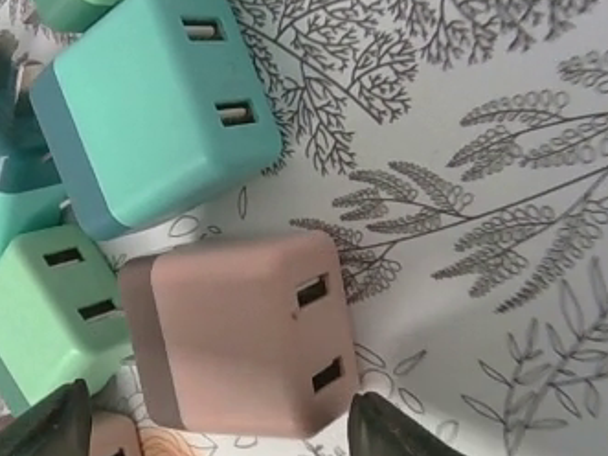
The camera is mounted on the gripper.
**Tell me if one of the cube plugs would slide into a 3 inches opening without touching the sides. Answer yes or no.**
yes

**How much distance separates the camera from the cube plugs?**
5.7 inches

